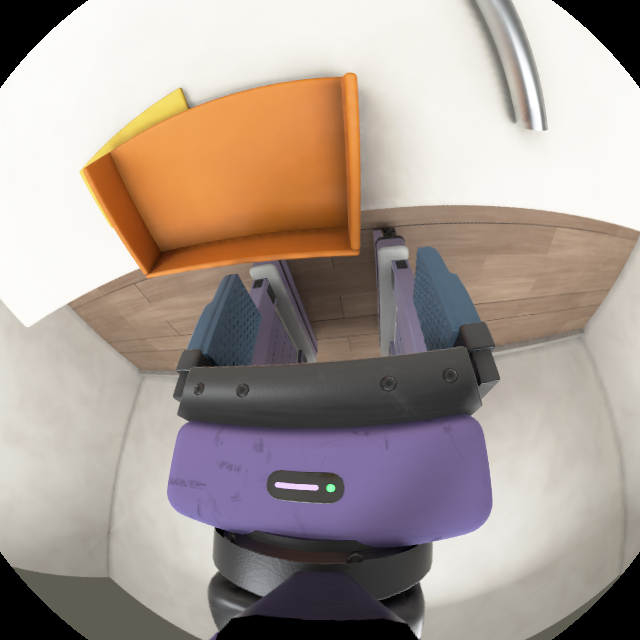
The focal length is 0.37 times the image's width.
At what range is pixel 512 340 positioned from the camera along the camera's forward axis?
4.825ft

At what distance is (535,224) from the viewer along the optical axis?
2.424 feet

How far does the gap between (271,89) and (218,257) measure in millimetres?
101

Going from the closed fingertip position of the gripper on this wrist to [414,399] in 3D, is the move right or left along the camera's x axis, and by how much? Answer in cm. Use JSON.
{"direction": "right", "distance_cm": 1.9}

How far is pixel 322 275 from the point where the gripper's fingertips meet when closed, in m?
0.99

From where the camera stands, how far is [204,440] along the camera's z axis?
5.9 centimetres

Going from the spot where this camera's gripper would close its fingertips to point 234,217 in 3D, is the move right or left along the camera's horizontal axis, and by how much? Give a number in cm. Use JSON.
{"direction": "left", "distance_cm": 5.8}

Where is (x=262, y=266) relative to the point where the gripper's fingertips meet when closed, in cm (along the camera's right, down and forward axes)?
(-21.2, -17.3, 69.7)

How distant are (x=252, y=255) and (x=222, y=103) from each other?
0.09m

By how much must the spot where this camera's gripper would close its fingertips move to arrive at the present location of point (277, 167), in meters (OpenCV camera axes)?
(-0.028, -0.062, -0.023)

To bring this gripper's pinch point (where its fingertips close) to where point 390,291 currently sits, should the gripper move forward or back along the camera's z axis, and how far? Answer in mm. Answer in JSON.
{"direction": "forward", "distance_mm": 760}

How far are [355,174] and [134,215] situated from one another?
144 millimetres

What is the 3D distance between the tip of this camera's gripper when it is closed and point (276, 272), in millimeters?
748

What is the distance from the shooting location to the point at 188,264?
0.445ft

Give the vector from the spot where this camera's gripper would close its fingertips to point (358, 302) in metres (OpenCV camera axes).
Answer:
(0.196, -0.072, 1.103)

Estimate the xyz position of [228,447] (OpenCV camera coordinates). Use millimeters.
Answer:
(-25, 36, 56)

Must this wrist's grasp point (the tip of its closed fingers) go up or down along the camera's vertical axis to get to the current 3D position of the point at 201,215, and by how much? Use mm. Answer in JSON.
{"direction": "up", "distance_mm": 47}

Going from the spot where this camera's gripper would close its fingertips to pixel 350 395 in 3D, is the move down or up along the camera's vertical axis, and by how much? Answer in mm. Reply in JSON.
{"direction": "down", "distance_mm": 39}

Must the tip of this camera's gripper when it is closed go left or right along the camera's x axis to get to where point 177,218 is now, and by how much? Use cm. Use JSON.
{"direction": "left", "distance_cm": 10.0}

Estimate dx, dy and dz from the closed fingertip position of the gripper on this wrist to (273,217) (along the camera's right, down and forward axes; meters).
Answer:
(-0.033, -0.043, 0.004)
